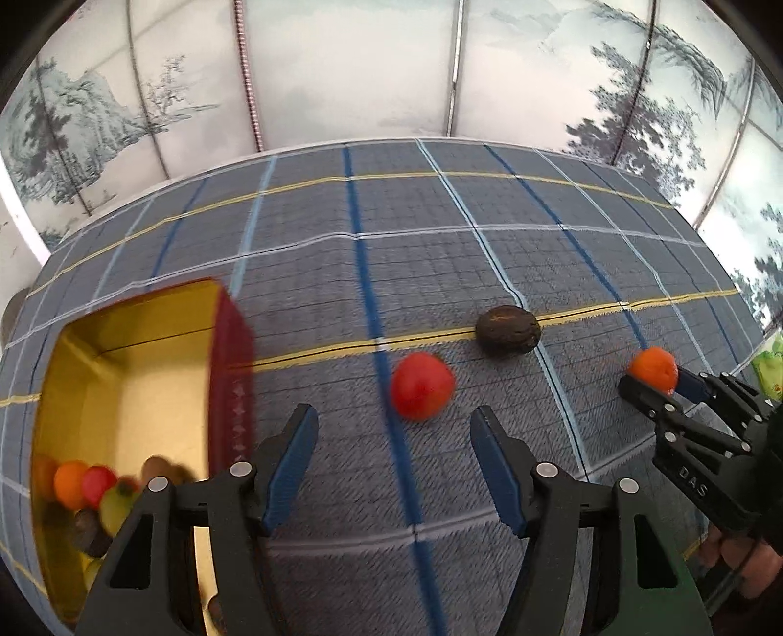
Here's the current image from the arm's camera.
Horizontally in the camera view, the space between the orange at (642, 367) and the red tomato at (422, 380) lies on which side of the orange at (642, 367), right or left?
Answer: left
If a laser pointer's dot moved from the orange at (642, 367) to the red tomato at (422, 380) on a screen displaying this picture, would it travel left or right?
Answer: left
